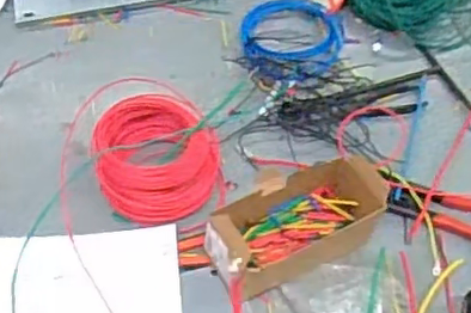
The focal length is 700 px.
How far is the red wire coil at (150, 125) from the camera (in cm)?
105.4
